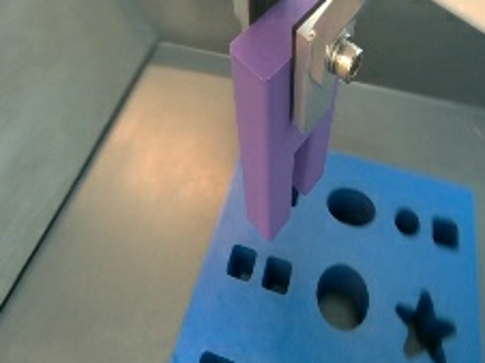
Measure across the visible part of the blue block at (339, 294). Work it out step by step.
True span ≈ 23.3 cm
Endpoints: (194, 294), (477, 294)
Apparent span = 477 - 194 = 283 px
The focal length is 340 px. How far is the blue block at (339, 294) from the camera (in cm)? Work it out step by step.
Distance = focal length * true span / apparent span = 340 * 23.3 / 283 = 28.0 cm
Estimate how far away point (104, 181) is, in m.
0.403
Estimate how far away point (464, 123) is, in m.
0.414
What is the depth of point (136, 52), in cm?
49.3
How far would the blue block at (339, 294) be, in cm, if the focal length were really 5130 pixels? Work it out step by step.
Distance = focal length * true span / apparent span = 5130 * 23.3 / 283 = 422.4 cm
